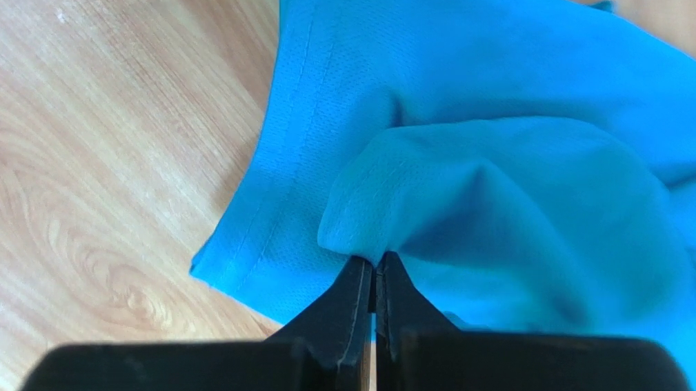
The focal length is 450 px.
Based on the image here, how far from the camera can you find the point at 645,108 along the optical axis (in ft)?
0.583

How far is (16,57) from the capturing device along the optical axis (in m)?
0.149

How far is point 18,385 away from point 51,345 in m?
0.028

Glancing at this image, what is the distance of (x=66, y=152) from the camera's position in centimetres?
16.4

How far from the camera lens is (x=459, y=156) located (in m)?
0.157

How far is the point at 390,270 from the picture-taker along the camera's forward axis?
0.117m

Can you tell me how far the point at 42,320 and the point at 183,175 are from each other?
0.091 m

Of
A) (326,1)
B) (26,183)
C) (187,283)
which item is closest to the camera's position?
(326,1)

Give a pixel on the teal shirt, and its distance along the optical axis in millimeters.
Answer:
[374,253], 137 millimeters

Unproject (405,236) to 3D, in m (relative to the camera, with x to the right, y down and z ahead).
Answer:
(0.020, 0.014, 0.151)

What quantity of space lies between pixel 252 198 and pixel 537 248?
106 millimetres

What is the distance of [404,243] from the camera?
15.2cm

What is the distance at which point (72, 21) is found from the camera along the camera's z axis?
14.7cm

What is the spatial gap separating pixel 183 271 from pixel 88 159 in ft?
0.187

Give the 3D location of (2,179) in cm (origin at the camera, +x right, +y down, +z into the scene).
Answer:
(-12.3, -0.6, 16.5)

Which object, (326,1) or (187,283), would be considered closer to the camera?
(326,1)

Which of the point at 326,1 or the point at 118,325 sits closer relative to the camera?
the point at 326,1

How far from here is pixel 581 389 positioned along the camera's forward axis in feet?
0.100
